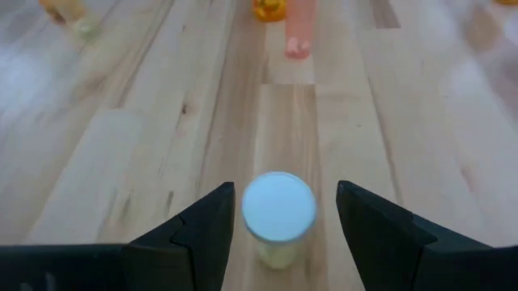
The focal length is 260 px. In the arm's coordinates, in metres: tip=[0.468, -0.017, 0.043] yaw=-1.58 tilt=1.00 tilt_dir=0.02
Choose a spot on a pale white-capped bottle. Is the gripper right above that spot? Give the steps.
Pale white-capped bottle: pixel (278, 212)
Spot straight below the gripper: (285, 193)
Error right in the picture: about -0.003 m
Error up in the picture: about -0.014 m
Picture right, in the arm's axes = (cos(yaw), sin(yaw)) = (cos(-1.58), sin(-1.58)) = (-0.009, -1.000)
Picture up, in the arm's axes = (-sin(yaw), cos(yaw)) = (1.000, -0.009)
Move = error right * picture right + error up * picture up = -0.003 * (-0.009, -1.000) + (-0.014) * (1.000, -0.009) = (-0.014, 0.003) m
Target = tip + move = (0.468, -0.017) + (-0.014, 0.003) = (0.454, -0.014) m
Length of the move = sqrt((-0.014)^2 + 0.003^2) = 0.014 m
Lined up (within 0.02 m)? 0.014 < 0.02, so yes
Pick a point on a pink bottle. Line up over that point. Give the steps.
Pink bottle: pixel (299, 32)
Spot straight below the gripper: (285, 193)
Error right in the picture: about 0.021 m
Error up in the picture: about 0.156 m
Picture right, in the arm's axes = (cos(yaw), sin(yaw)) = (cos(-1.58), sin(-1.58)) = (-0.009, -1.000)
Picture up, in the arm's axes = (-sin(yaw), cos(yaw)) = (1.000, -0.009)
Move = error right * picture right + error up * picture up = 0.021 * (-0.009, -1.000) + 0.156 * (1.000, -0.009) = (0.156, -0.022) m
Target = tip + move = (0.468, -0.017) + (0.156, -0.022) = (0.624, -0.039) m
Length of the move = sqrt(0.156^2 + (-0.022)^2) = 0.158 m
Lined up already (within 0.02 m)? 0.158 >= 0.02, so no
